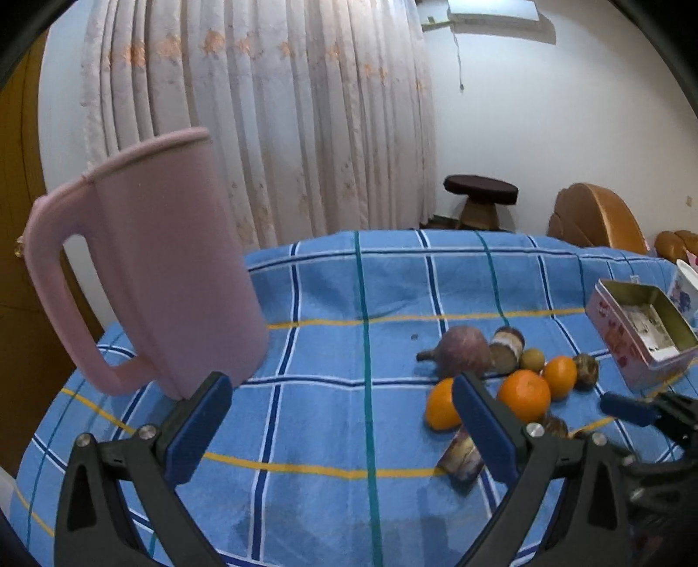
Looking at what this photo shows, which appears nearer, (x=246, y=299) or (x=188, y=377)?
(x=188, y=377)

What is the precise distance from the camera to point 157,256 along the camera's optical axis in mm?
145

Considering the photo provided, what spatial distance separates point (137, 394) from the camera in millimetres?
202

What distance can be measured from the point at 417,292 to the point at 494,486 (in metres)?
0.207

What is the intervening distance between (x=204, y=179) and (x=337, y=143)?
1134 millimetres

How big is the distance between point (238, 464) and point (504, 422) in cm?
17.4

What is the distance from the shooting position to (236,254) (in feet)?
0.713

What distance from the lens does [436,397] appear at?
17.0cm

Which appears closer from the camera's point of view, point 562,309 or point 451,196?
point 562,309

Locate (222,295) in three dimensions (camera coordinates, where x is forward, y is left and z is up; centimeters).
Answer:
(19.6, 9.4, 0.3)

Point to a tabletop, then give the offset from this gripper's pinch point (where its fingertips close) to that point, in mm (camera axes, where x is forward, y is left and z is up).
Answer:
[331, 279], offset (165, 11, 56)

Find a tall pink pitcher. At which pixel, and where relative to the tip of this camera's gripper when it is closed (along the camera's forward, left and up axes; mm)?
(165, 271), offset (22, 119, 53)

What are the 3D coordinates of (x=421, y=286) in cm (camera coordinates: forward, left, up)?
(28.2, -8.7, 1.3)

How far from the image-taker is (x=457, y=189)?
5.612ft

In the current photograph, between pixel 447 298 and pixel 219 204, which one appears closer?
pixel 219 204

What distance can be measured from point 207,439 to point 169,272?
0.408 ft

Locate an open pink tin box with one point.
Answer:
(639, 333)

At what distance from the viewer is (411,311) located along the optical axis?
0.273 m

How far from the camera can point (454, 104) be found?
5.746 ft

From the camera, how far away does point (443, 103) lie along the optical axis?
70.90 inches

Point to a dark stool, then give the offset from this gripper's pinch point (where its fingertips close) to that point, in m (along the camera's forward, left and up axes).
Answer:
(480, 192), offset (1.495, -1.001, 0.799)
